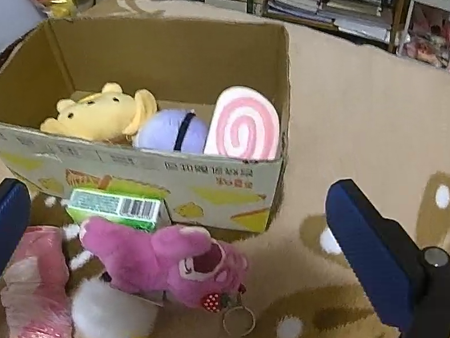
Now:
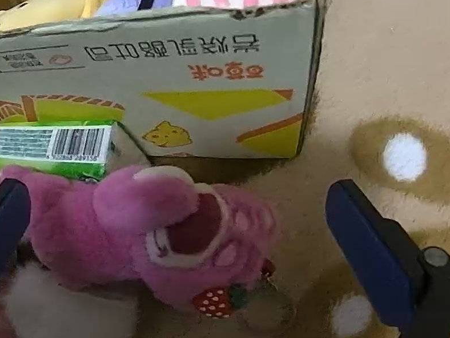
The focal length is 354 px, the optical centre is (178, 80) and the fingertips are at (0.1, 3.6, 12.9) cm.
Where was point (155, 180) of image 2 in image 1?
[192, 233]
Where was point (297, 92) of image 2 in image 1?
[268, 197]
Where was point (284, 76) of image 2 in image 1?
[262, 189]
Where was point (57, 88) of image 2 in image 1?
[134, 176]
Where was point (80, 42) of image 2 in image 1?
[164, 159]
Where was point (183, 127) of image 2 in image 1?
[201, 206]
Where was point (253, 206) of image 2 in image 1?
[237, 254]
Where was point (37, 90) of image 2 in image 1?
[119, 174]
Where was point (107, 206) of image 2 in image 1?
[161, 245]
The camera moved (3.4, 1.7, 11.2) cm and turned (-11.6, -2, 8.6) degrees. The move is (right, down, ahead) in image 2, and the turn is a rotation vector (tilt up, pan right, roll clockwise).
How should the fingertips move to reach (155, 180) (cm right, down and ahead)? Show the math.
In image 1: (192, 233)
Lens distortion: too large to triangulate
Depth by eye ≈ 11.0 cm
Right of the camera = (x - centre x) · depth / focal length = (155 - 178) · 11.0 / 354 = -0.7 cm
Down from the camera = (y - centre y) · depth / focal length = (180 - 80) · 11.0 / 354 = 3.1 cm
Offset = (right, down, depth) - fingertips = (-0.7, 3.1, 11.0) - (0.1, 3.6, 12.9) = (-0.8, -0.5, -1.9) cm
Between the fingers? yes
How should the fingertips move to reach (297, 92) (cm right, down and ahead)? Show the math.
In image 1: (268, 197)
Lens distortion: too large to triangulate
Depth by eye ≈ 12.5 cm
Right of the camera ≈ 4.4 cm
Down from the camera ≈ 0.4 cm
Offset = (right, down, depth) - fingertips = (4.4, 0.4, 12.5) - (0.1, 3.6, 12.9) = (4.3, -3.2, -0.4) cm
Between the fingers? no
